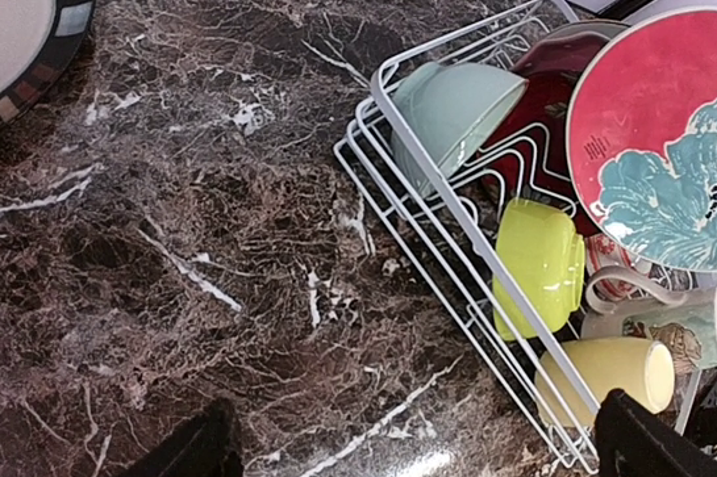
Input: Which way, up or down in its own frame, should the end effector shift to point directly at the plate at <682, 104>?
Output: Up.
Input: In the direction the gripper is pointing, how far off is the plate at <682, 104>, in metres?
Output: 0.221 metres.
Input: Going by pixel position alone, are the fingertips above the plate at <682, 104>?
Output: No.
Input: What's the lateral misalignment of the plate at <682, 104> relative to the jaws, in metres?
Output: Right by 0.193 metres.
